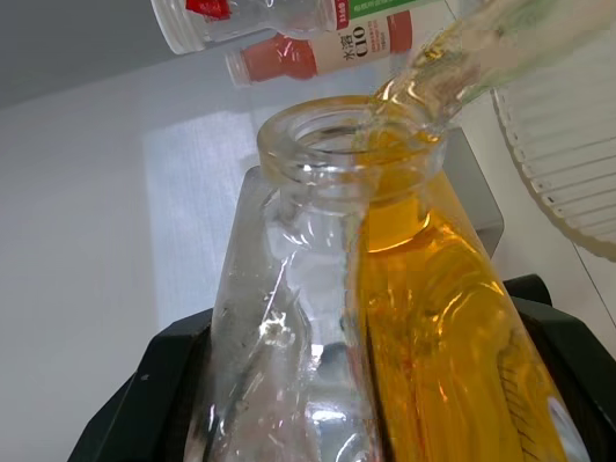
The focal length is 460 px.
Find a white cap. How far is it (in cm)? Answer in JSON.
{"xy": [181, 34], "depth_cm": 25.1}
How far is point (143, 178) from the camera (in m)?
0.644
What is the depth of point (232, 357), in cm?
7.1
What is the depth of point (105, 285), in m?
0.572
